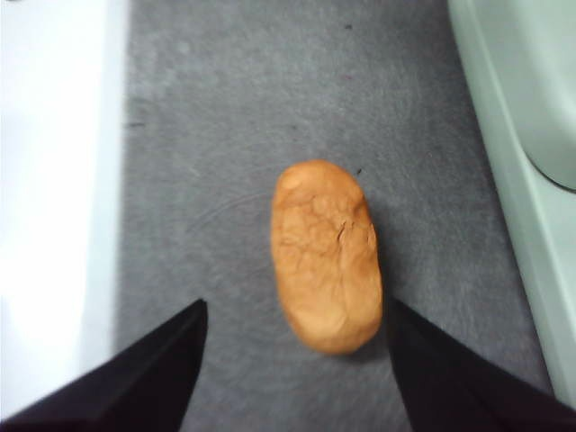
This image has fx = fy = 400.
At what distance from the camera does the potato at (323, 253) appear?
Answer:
18.2 cm or so.
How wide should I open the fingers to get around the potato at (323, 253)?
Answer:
roughly 4.7 cm
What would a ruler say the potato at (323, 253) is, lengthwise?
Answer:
About 9.3 cm, I think.
